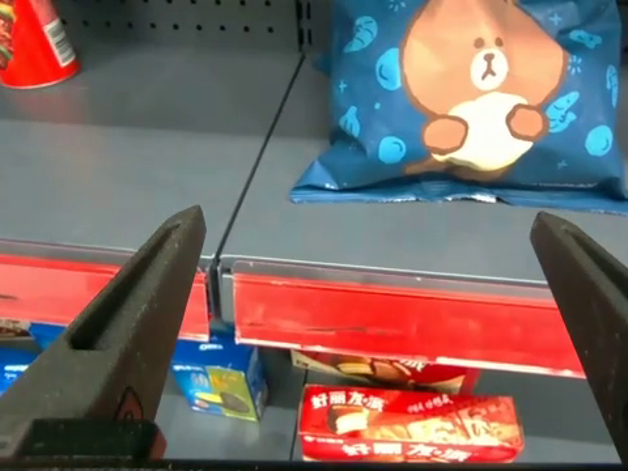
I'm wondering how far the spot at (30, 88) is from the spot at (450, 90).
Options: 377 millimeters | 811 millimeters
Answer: 377 millimeters
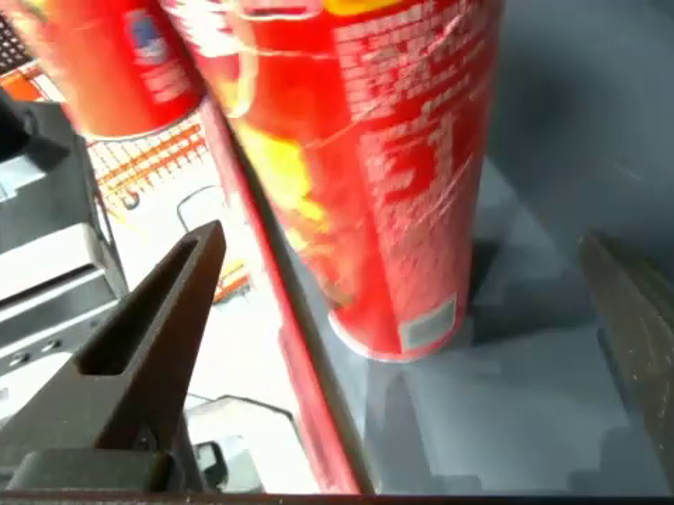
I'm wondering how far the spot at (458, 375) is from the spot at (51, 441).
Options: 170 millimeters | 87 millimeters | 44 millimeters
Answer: 170 millimeters
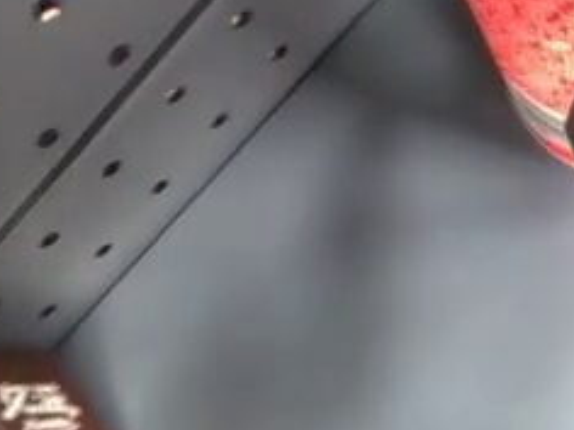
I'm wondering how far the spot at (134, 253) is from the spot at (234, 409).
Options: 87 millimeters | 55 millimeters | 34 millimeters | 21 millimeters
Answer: 55 millimeters
